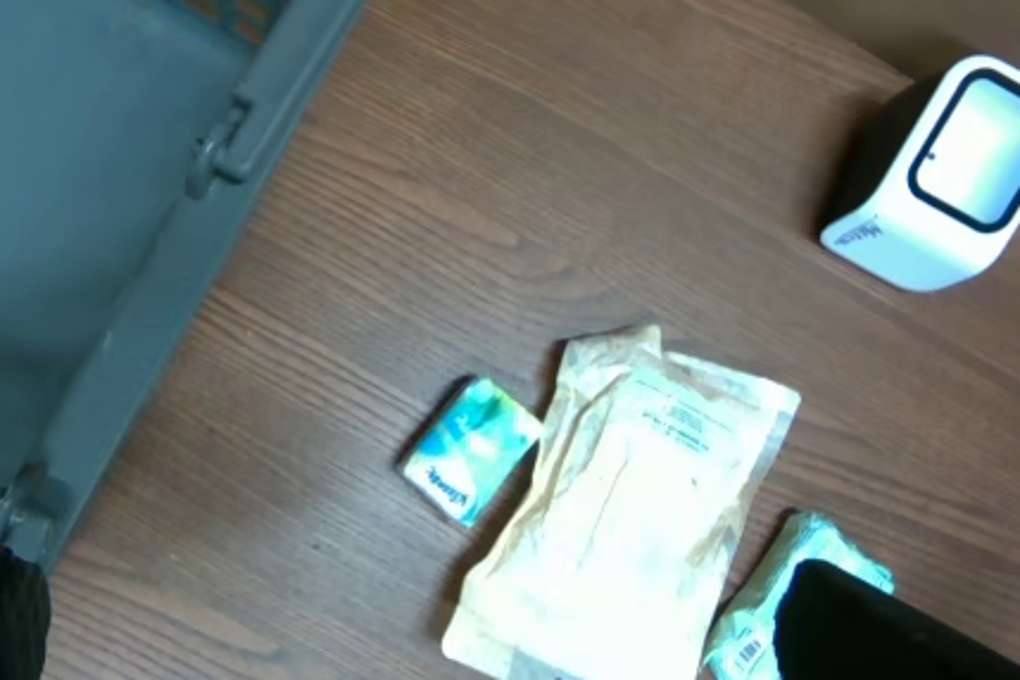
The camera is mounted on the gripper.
Between the small teal packet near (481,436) and the white barcode scanner, which one has the shorter length in reality? small teal packet
For a robot that picked up the white barcode scanner, which way would it carry it to reach the beige pouch, left or right in the frame? left
Going by the image alone, is the white barcode scanner on the right or the left of the small teal packet? right
Which direction on screen, down or up, brings the small teal packet to the white barcode scanner? up
From the white barcode scanner, which vertical direction in the image leads to the beige pouch? Say up or down. down
